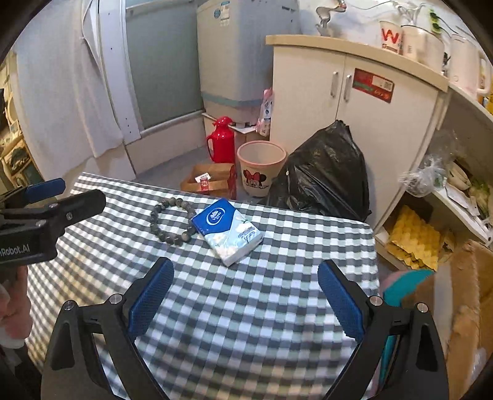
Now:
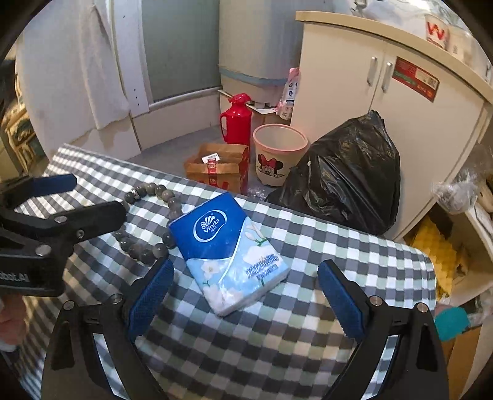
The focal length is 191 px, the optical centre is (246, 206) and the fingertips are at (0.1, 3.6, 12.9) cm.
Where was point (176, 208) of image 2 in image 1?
[192, 210]
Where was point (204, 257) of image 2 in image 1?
[215, 232]
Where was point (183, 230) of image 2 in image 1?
[199, 222]
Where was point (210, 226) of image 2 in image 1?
[216, 216]
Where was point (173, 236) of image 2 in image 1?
[194, 226]
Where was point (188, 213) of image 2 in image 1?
[200, 213]
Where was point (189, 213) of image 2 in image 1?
[200, 212]
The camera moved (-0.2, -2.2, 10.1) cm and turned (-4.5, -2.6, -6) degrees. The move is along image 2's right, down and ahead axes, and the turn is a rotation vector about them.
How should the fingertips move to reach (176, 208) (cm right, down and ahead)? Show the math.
In image 1: (192, 210)
Lens distortion: small
Without the rotation = (192, 210) rotated by (4.5, 2.6, 6) degrees = (202, 190)
Shift in x = 202 - 176 = 26 px
Pixels from centre = 202 - 246 = -44 px
Depth = (focal length · move right - pixels from centre · move ahead) / shift = (191 · (-0.2) - (-44) · 10.1) / 26 = (-38.2 - (-444.4)) / 26 = 406.2 / 26 = 15.6 cm
Right of the camera ≈ -6.0 cm
Down from the camera ≈ 0.1 cm
Offset = (right, down, depth) - fingertips = (-6.0, 0.1, 15.6) - (0.1, 3.6, 12.9) = (-6.1, -3.5, 2.7) cm
Between the fingers? no
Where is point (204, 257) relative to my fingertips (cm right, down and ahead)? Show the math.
In image 1: (215, 232)
Lens distortion: small
Without the rotation = (215, 232) rotated by (4.5, 2.6, 6) degrees = (222, 214)
Shift in y = 214 - 257 = -43 px
Pixels from centre = 214 - 206 = 8 px
Depth = (focal length · move down - pixels from centre · move ahead) / shift = (191 · (-2.2) - 8 · 10.1) / (-43) = (-420.2 - 80.8) / (-43) = -501 / (-43) = 11.7 cm
Right of the camera ≈ -2.7 cm
Down from the camera ≈ 3.3 cm
Offset = (right, down, depth) - fingertips = (-2.7, 3.3, 11.7) - (0.1, 3.6, 12.9) = (-2.8, -0.3, -1.2) cm
Between the fingers? maybe
